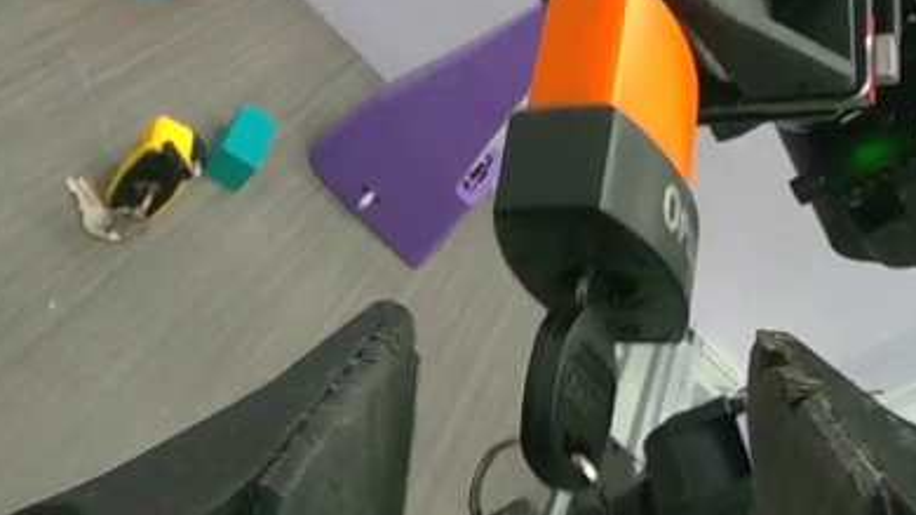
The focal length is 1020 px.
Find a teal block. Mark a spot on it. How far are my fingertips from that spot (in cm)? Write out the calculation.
Where the fingertips would meet: at (584, 342), depth ≈ 14.9 cm
Teal block: at (236, 165), depth ≈ 61.0 cm
Forward = object depth − fingertip depth = 61.0 − 14.9 = 46.1 cm
Right of the fingertips ≈ -22.0 cm
Down from the fingertips ≈ -4.9 cm
Distance = √(forward² + right² + down²) = √(46.1² + (-22.0)² + (-4.9)²) = 51.3 cm
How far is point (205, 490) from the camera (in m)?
0.079
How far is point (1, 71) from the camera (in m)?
0.546
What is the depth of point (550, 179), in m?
0.137
